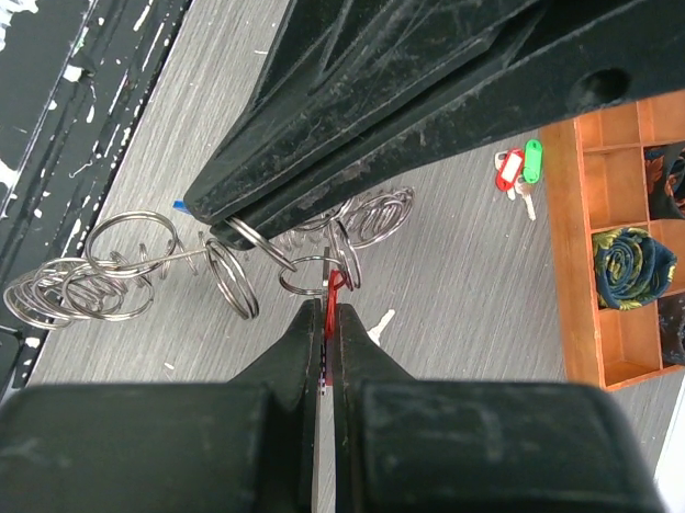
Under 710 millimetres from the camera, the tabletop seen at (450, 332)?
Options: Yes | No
Yes
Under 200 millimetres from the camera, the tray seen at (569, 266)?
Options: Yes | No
No
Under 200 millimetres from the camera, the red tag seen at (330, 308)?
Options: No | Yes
Yes
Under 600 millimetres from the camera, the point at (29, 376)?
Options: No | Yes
Yes
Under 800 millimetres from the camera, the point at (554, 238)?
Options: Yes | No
Yes
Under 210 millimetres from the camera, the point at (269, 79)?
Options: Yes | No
Yes
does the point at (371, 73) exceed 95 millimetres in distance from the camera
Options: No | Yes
No
